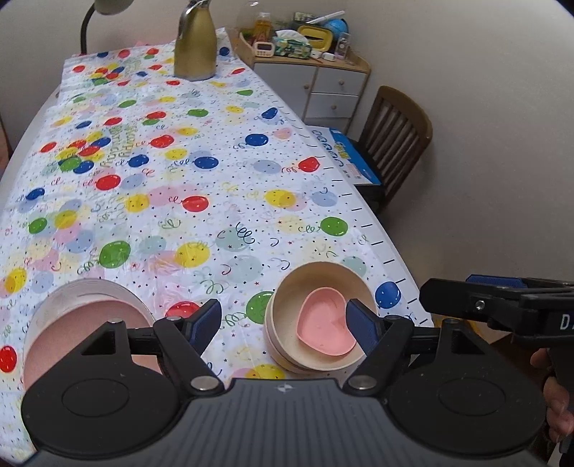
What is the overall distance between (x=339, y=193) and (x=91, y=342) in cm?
46.1

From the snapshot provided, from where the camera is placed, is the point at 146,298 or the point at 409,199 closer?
the point at 146,298

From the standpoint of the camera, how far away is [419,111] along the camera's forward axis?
2.829 feet

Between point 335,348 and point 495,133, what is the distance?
900mm

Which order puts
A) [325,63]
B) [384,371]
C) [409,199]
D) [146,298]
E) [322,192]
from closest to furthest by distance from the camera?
1. [384,371]
2. [146,298]
3. [322,192]
4. [325,63]
5. [409,199]

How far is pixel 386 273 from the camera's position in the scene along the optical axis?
1.306ft

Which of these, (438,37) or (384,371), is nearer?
(384,371)

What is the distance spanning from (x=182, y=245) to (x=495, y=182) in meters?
0.968

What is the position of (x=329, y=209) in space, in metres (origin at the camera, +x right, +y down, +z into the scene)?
(0.079, -0.052, 0.461)

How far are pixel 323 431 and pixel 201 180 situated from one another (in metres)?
0.455

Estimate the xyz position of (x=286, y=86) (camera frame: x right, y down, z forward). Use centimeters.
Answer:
(1.2, -63.7, 99.6)

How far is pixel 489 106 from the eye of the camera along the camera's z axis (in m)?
0.631

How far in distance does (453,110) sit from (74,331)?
3.911ft

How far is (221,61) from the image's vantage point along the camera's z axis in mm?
810

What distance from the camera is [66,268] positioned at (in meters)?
0.298

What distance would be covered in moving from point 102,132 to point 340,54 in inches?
44.39

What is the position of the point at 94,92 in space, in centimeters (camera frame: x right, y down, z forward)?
(-58.5, -45.2, 58.2)

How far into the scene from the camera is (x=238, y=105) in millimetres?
630

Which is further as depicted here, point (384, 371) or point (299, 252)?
point (299, 252)

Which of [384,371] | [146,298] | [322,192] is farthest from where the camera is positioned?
[322,192]

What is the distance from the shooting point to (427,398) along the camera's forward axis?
0.157 feet

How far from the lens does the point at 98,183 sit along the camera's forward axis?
401 millimetres

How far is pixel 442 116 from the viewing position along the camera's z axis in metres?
0.832
